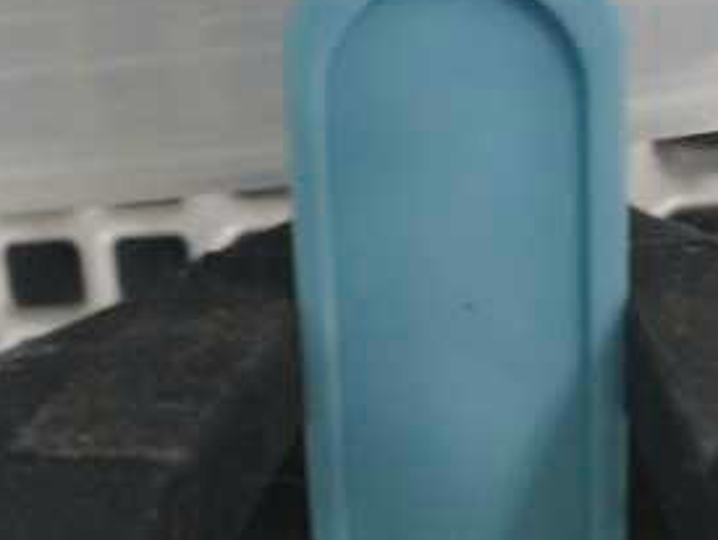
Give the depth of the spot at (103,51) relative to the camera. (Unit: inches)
Maybe 5.3 inches.
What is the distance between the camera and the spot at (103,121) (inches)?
Around 5.4 inches.
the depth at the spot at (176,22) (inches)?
I'd estimate 5.2 inches.
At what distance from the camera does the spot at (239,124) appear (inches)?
Depth: 5.3 inches.
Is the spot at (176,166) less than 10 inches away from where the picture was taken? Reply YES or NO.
YES
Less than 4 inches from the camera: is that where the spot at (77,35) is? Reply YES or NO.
NO
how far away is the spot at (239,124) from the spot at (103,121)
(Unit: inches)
approx 0.4 inches
